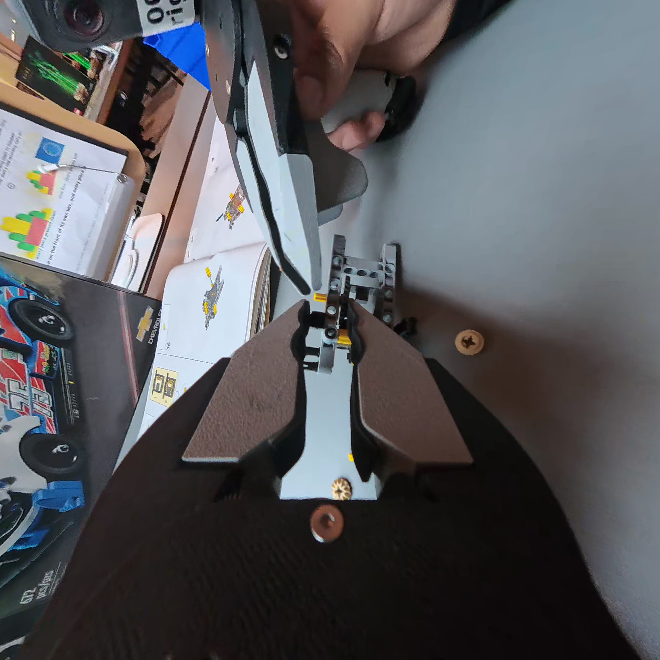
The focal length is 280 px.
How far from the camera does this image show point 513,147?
0.15 metres

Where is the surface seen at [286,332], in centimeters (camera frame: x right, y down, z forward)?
(-1.7, 0.1, 10.7)

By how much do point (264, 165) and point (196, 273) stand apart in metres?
0.21

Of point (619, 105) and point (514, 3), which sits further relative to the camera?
point (514, 3)

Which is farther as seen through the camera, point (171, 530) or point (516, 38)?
point (516, 38)

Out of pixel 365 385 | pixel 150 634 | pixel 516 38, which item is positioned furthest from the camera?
pixel 516 38

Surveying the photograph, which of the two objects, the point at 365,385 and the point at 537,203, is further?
the point at 537,203

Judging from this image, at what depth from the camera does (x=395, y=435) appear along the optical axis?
0.07 metres

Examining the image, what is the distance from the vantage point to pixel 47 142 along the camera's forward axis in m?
0.37

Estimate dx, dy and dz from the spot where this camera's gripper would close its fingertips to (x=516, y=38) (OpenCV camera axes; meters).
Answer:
(0.109, -0.156, 0.010)

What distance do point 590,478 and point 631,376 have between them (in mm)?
42

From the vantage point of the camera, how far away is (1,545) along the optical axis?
29.2 cm

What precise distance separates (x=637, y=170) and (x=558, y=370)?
0.298 ft

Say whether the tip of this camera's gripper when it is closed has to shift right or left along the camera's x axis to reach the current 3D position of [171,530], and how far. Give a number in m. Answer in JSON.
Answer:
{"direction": "left", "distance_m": 0.028}

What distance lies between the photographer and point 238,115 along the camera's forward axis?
0.519ft

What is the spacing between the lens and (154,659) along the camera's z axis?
37 millimetres

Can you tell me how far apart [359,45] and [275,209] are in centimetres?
8.8

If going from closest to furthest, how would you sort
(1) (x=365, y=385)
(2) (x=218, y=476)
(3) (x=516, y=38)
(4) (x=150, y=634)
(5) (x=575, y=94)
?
(4) (x=150, y=634) < (2) (x=218, y=476) < (1) (x=365, y=385) < (5) (x=575, y=94) < (3) (x=516, y=38)

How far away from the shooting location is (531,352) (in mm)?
125

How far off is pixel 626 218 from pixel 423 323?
0.09 meters

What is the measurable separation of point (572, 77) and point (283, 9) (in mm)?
144

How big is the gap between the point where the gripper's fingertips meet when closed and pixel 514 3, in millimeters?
216

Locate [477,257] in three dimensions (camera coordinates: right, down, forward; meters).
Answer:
(0.079, -0.039, 0.148)

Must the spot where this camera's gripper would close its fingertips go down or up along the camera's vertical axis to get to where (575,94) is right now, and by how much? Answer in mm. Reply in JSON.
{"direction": "up", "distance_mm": 102}

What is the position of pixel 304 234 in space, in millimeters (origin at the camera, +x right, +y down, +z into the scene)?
(-13, -48, 139)

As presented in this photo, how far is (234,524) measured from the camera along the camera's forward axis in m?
0.05

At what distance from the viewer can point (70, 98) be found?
134.2 centimetres
